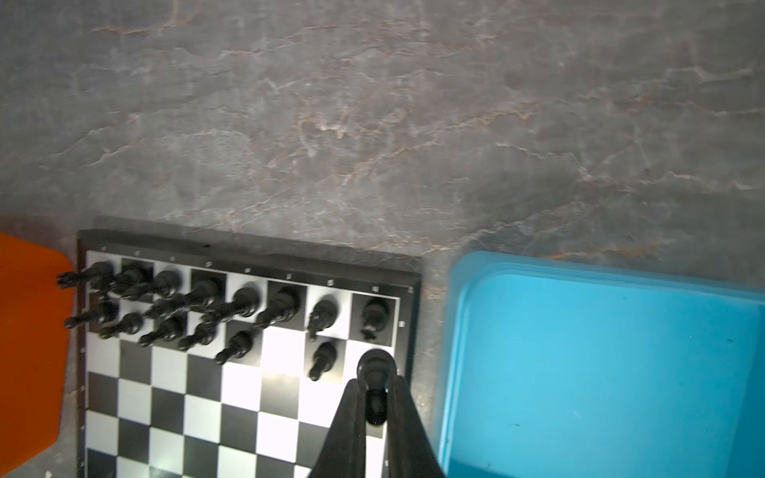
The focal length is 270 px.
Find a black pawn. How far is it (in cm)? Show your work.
Pixel: (325, 355)
Opposite edges: (310, 379), (333, 345)
Span in pixels = √((333 − 310)² + (379 − 345)²) = 41 px
True span ≈ 2.6 cm
Depth = focal length × true span / span in pixels = 270 × 2.6 / 41 = 17.1 cm
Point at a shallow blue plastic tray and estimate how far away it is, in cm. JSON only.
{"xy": [604, 369], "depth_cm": 17.4}
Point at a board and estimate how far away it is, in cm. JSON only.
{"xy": [176, 415], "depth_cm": 21.2}
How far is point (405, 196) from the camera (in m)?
0.189
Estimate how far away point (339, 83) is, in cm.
19.2
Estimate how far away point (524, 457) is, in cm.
18.5
